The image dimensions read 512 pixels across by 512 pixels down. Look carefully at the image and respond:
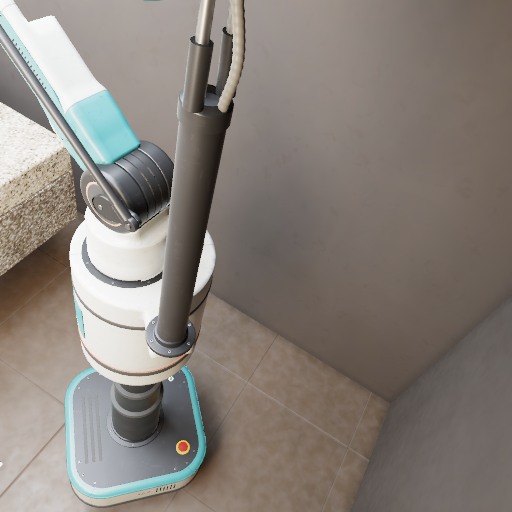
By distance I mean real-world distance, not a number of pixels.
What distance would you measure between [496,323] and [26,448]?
5.514 feet

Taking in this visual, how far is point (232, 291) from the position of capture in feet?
7.33

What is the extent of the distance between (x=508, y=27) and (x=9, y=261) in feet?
5.17

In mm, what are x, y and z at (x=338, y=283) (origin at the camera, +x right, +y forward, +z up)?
(321, 1851, -107)

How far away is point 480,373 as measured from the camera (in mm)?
1384

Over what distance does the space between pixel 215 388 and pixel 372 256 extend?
0.89m

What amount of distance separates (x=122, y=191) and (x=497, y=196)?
105.7 centimetres

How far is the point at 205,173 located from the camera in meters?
0.54

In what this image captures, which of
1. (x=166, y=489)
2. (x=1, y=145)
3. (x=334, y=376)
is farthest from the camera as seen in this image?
(x=334, y=376)

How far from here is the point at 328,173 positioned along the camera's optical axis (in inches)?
61.23

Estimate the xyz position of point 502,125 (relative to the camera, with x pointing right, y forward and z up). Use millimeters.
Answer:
(624, 1203, 330)

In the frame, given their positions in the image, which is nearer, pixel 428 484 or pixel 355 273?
pixel 428 484

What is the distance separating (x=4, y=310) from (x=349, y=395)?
156.1 cm

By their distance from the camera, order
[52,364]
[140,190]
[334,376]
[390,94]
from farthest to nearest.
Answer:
[334,376]
[52,364]
[390,94]
[140,190]

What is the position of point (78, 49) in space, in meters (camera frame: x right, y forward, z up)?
(-0.658, 1.763, 0.766)

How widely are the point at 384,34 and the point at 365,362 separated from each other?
1351 mm

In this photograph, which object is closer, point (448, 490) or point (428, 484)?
point (448, 490)

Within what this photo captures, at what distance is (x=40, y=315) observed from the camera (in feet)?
6.79

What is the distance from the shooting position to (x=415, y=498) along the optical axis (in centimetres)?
132.7

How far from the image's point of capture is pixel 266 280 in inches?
81.07

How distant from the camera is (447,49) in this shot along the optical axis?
45.61 inches

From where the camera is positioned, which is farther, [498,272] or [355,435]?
[355,435]

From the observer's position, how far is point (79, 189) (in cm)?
234.1
